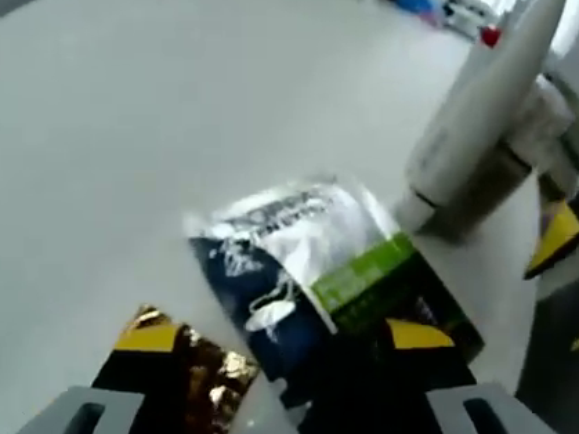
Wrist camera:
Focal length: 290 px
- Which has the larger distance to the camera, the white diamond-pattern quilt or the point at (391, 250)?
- This photo doesn't show any white diamond-pattern quilt.
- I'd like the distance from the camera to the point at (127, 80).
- Around 0.220 meters
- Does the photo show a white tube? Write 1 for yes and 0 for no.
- 1
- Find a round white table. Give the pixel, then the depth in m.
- (79, 109), 0.188 meters
